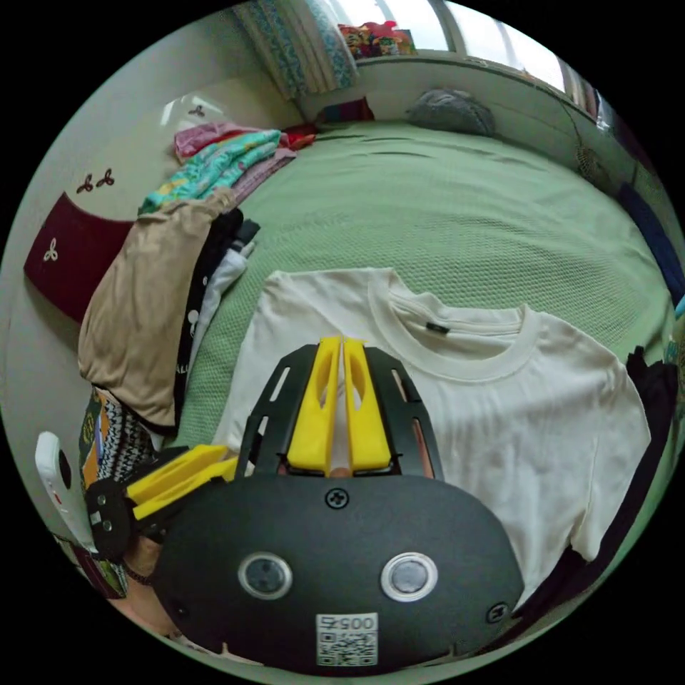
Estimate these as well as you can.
[request] Between the surface at (318, 300) and the surface at (459, 442), which is further from where the shot was taken?
[reply] The surface at (318, 300).
[request] What distance is the surface at (314, 422) from the camera at in cm? No need to be exact.
[reply] 7 centimeters.
[request] Along the optical axis, what's the offset from the surface at (451, 368) to the surface at (237, 322) in cm? No need to be exact.
[reply] 9 centimeters.
[request] How much distance separates the camera from the surface at (238, 309) in cm? No need to be exact.
[reply] 27 centimeters.
[request] How far away does the surface at (255, 297) sit from the point where this was shot in cm? No need to be exact.
[reply] 27 centimeters.
[request] How far apart are the surface at (237, 322) and the surface at (318, 300) in real space, point to point in cm? No need to be exact.
[reply] 13 centimeters.
